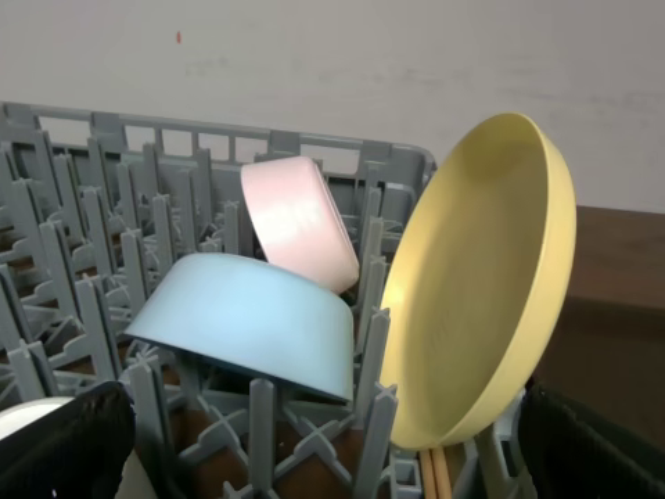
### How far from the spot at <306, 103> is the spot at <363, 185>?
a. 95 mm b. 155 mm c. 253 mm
b.

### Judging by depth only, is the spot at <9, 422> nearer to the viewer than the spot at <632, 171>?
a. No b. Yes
b.

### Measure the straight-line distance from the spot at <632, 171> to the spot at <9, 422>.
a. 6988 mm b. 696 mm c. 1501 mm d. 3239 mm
b.

